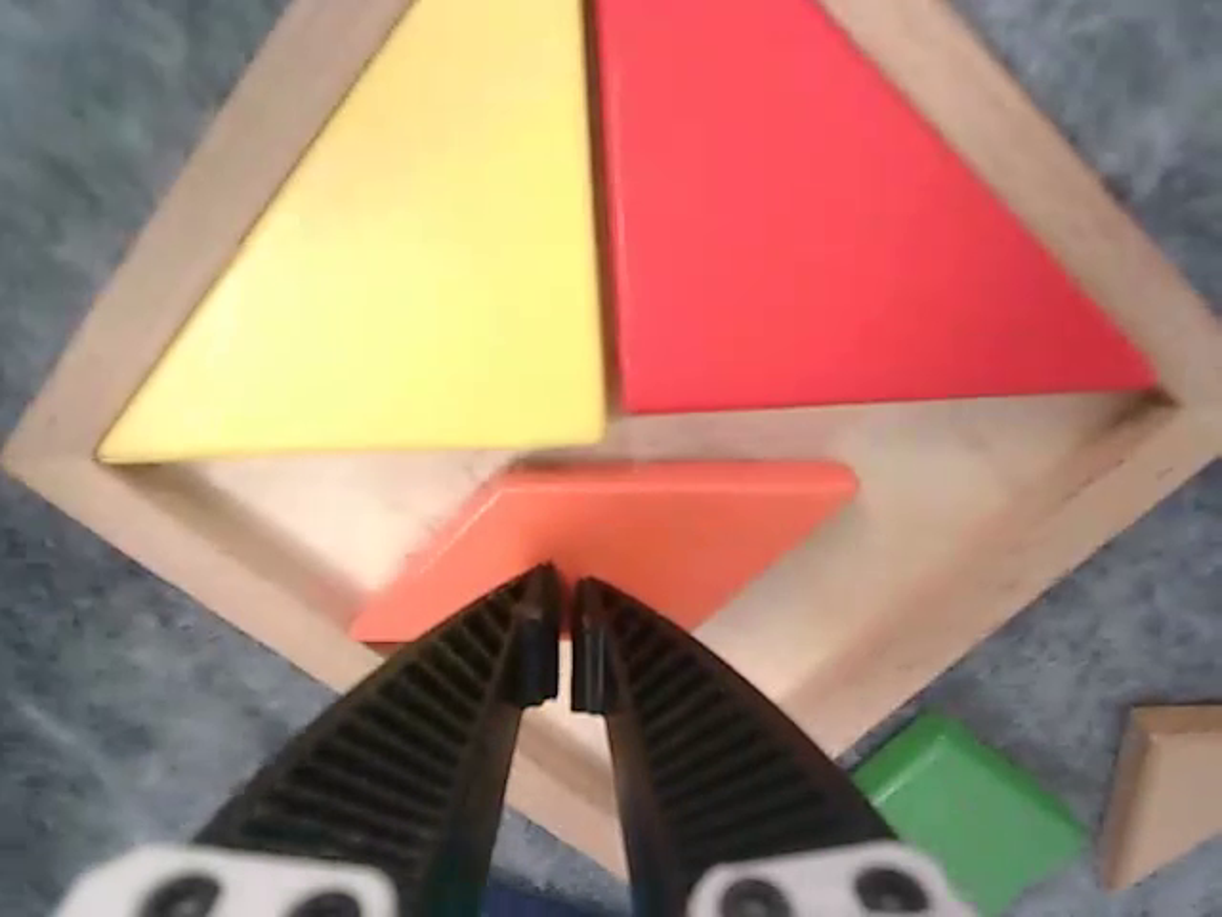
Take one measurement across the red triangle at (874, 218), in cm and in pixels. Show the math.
Real size ~ 4.1 cm
Edges: (867, 60), (884, 398)
Size in pixels = sqrt((884 - 867)**2 + (398 - 60)**2) = 338 px
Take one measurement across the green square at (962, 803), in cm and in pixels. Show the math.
Real size ~ 3.5 cm
Edges: (893, 739), (1041, 877)
Size in pixels = sqrt((1041 - 893)**2 + (877 - 739)**2) = 202 px
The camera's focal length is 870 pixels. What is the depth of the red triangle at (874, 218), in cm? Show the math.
Distance from the camera = focal length * real size / size in pixels = 870 * 4.1 / 338 = 10.6 cm
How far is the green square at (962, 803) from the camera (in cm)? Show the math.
Distance from the camera = focal length * real size / size in pixels = 870 * 3.5 / 202 = 15.1 cm
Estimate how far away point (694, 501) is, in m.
0.120
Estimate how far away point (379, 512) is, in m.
0.130
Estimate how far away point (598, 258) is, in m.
0.112
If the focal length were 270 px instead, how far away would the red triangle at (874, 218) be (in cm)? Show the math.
Distance from the camera = focal length * real size / size in pixels = 270 * 4.1 / 338 = 3.3 cm
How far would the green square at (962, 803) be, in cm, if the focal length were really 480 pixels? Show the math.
Distance from the camera = focal length * real size / size in pixels = 480 * 3.5 / 202 = 8.3 cm
